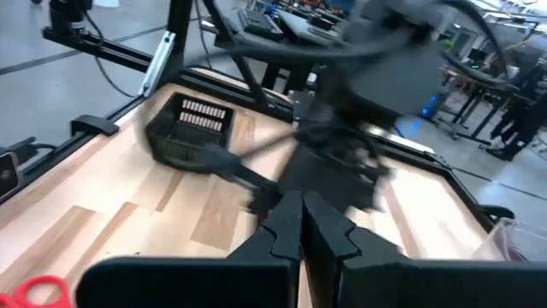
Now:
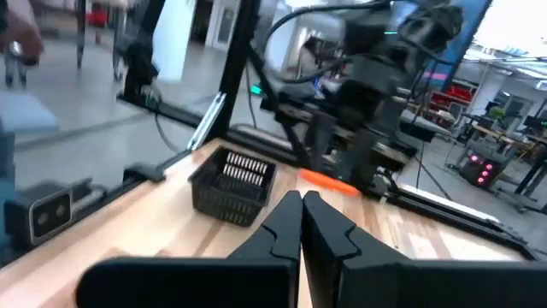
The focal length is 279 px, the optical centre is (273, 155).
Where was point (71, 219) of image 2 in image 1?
[19, 183]
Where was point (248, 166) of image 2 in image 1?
[205, 112]
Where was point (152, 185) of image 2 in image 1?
[105, 138]
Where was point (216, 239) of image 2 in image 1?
[179, 188]
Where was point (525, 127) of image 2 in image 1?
[468, 59]
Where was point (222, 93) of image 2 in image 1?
[171, 33]
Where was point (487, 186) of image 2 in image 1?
[430, 116]
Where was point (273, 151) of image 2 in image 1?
[229, 94]
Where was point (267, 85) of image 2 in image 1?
[220, 20]
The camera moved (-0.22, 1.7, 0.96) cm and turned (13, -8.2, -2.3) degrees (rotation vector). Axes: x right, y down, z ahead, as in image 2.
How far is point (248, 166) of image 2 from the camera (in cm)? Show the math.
Match in image 1: (205, 112)
Lens distortion: small
Without the rotation = (205, 112) rotated by (-13, 8.2, 2.3) degrees = (247, 174)
Disparity in y = 174 − 166 = 8 px, too small to triangulate
Depth ≈ 51.2 cm
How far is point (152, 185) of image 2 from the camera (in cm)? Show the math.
Match in image 1: (105, 138)
Lens distortion: small
Without the rotation = (105, 138) rotated by (-13, 8.2, 2.3) degrees = (154, 195)
Disparity in y = 195 − 185 = 10 px
Pixels from centre = 195 − 155 = 40 px
Depth = (focal length × move down − pixels from centre × move ahead) ÷ disparity = (279 × 1.7 − 40 × 0.96) ÷ 10 = (474.3 − 38.4) ÷ 10 = 435.9 ÷ 10 = 43.6 cm
